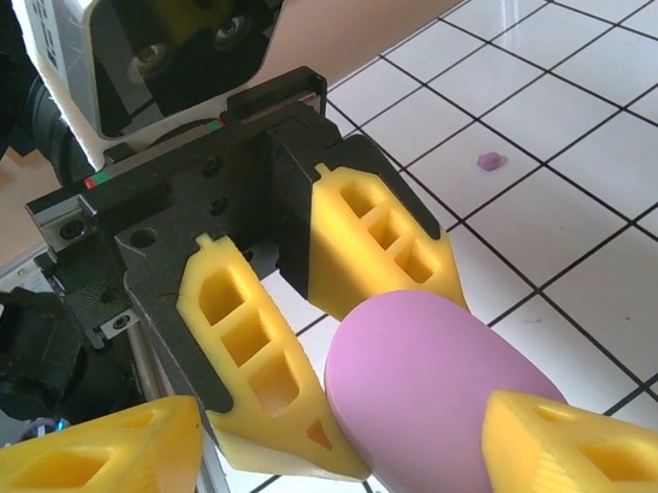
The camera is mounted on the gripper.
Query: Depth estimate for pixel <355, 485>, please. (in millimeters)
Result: Approximately 351 millimeters.
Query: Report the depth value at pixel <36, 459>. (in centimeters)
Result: Pixel <36, 459> sits about 6.8 centimeters away.
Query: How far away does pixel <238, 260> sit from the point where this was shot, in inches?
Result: I'd estimate 4.4 inches.
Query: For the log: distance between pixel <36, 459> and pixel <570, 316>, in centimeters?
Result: roughly 37.9 centimeters
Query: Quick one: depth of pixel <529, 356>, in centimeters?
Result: About 36.2 centimeters from the camera.
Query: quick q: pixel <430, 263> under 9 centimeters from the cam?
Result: Nope
